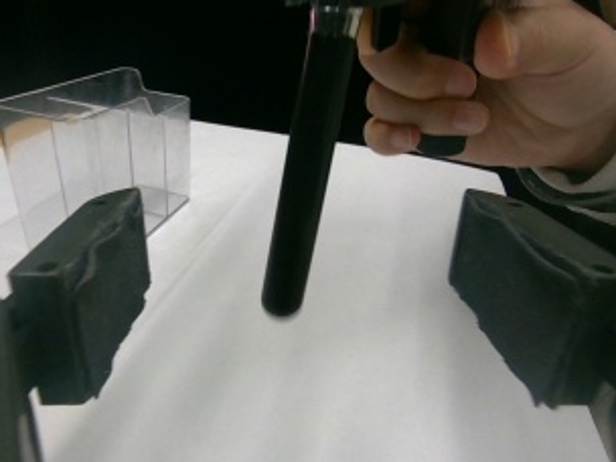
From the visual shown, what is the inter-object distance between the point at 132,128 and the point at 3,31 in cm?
122.2

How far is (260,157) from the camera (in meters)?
0.475

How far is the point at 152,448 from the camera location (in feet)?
0.589

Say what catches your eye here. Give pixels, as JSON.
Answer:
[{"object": "clear box", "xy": [92, 144]}]

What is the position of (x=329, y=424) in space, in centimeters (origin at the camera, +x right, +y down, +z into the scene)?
(0.9, 8.9, 20.3)

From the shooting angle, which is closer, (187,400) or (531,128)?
(187,400)

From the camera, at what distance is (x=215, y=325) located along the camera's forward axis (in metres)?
0.248

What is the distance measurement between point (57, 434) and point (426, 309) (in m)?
0.216

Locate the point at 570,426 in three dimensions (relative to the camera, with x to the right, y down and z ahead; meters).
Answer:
(0.126, 0.095, 0.223)

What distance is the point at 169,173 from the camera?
325mm

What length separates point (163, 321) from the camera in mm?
245

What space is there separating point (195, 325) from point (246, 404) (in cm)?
6.0

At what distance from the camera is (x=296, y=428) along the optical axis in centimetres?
19.9

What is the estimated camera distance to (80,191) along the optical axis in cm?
24.9

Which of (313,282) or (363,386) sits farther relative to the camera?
(313,282)

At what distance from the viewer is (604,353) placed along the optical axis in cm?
7.9

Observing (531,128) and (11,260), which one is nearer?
(531,128)

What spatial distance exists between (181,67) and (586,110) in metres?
0.816
